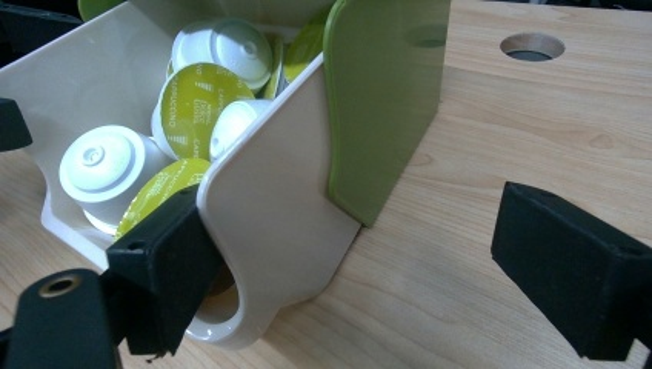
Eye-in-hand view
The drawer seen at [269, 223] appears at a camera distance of 3.7 in.
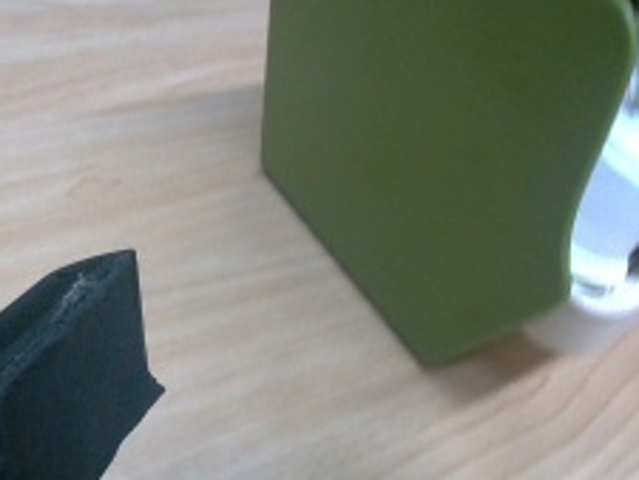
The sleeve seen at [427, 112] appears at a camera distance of 6.5 in.
